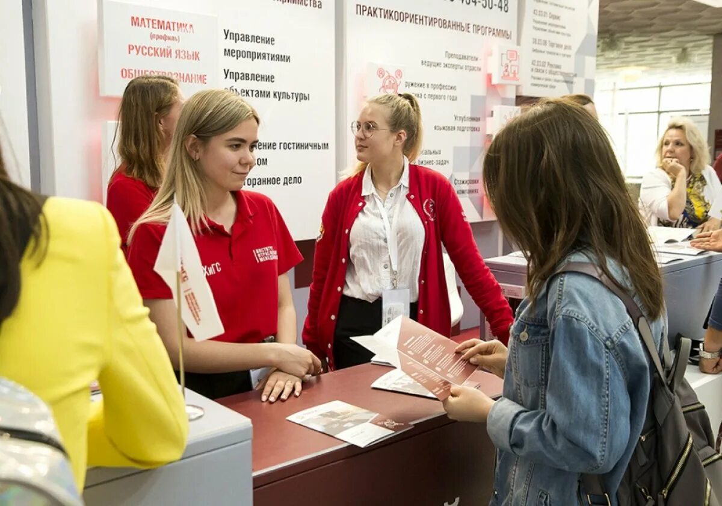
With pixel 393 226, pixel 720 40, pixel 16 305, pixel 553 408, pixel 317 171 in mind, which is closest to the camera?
pixel 16 305

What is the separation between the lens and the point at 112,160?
9.78 ft

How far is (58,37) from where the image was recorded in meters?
2.85

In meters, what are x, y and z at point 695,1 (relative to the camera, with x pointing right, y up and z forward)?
(3.80, 2.85, 7.79)

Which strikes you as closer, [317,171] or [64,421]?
[64,421]

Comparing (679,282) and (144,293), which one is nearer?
(144,293)

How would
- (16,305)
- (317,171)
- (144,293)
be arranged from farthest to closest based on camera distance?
(317,171) → (144,293) → (16,305)

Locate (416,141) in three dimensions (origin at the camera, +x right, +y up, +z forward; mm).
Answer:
(234, 469, 2883)

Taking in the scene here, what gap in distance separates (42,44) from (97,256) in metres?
2.46

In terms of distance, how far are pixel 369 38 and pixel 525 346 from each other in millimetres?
3224

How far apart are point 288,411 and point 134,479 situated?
2.04 ft

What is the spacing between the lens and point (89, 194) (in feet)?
9.87

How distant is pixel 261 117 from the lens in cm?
361

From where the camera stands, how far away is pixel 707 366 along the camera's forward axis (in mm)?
2543

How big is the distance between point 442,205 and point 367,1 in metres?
2.00

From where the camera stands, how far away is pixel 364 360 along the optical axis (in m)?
2.50

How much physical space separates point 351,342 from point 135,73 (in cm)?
153

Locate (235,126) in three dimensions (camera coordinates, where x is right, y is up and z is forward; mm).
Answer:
(-355, 358, 1941)

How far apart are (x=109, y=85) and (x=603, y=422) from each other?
8.25 feet

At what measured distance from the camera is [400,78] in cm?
428

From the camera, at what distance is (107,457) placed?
37.7 inches

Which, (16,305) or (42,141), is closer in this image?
(16,305)

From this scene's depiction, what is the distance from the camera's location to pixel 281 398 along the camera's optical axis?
1.68m
